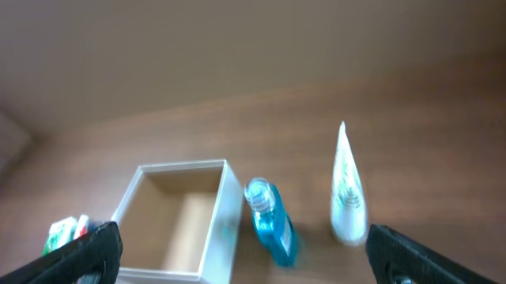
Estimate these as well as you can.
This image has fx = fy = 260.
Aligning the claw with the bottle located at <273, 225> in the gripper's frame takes 2.6 cm right and 15.1 cm down.
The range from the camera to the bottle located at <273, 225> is 31.1 cm.
